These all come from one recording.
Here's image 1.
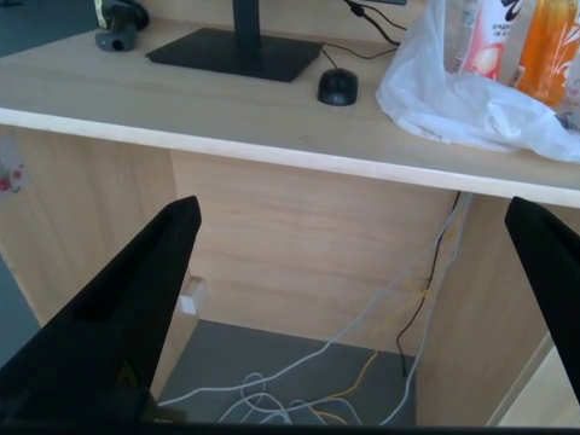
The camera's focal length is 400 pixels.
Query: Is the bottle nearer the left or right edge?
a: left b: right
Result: b
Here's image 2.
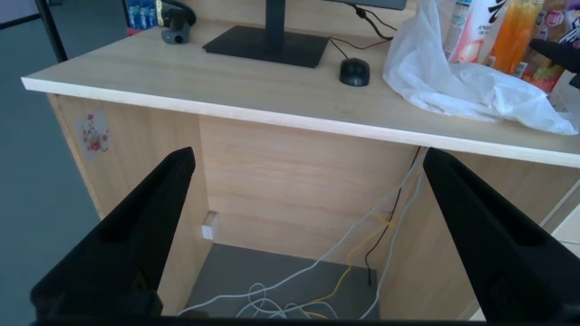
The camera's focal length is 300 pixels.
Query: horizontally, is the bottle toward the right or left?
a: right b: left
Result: a
